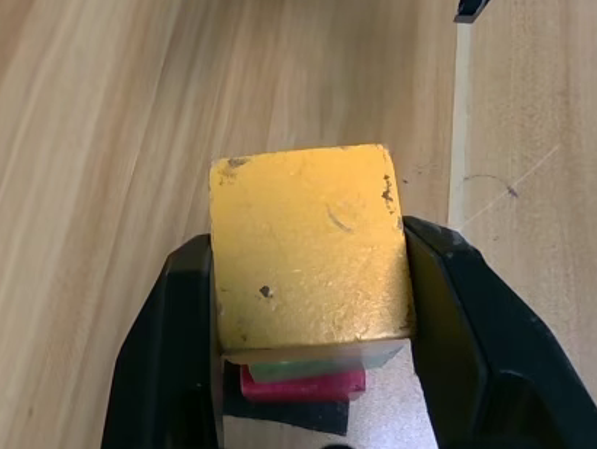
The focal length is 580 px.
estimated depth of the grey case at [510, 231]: No grey case visible.
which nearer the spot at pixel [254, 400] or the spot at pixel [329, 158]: The spot at pixel [329, 158].
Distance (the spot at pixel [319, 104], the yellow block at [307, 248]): 15.5 cm.
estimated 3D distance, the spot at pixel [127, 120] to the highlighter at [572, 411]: Not in the image.
